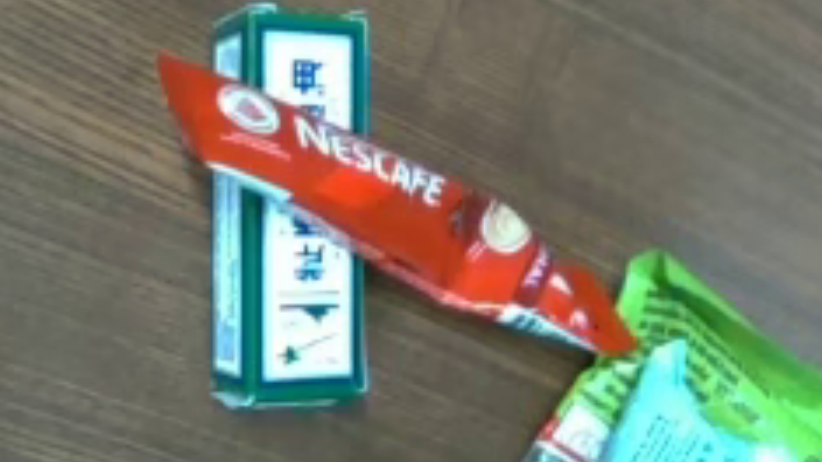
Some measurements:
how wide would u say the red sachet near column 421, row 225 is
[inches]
Approx. 1.0 inches

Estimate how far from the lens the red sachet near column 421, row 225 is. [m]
Approx. 0.283 meters

